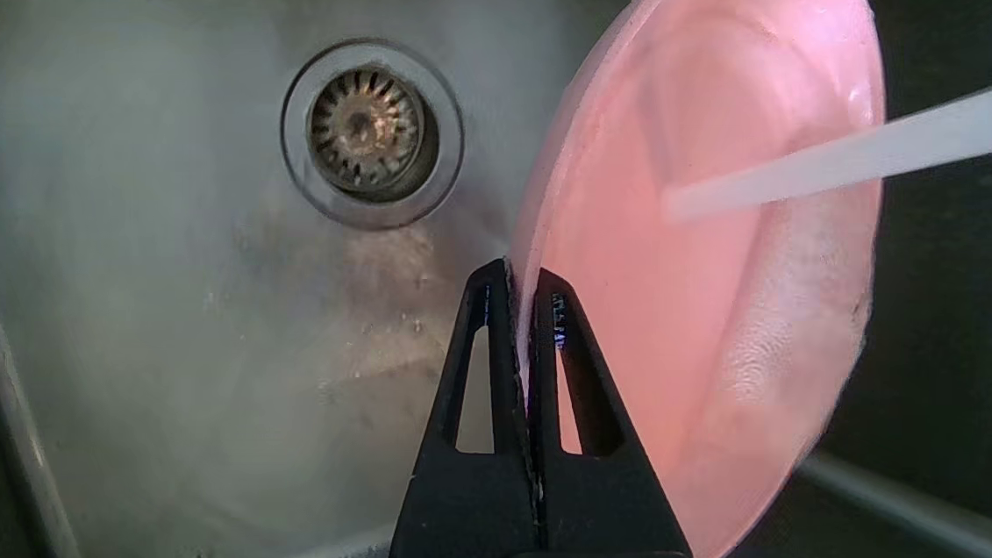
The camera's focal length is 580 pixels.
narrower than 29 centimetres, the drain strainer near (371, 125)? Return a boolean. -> True
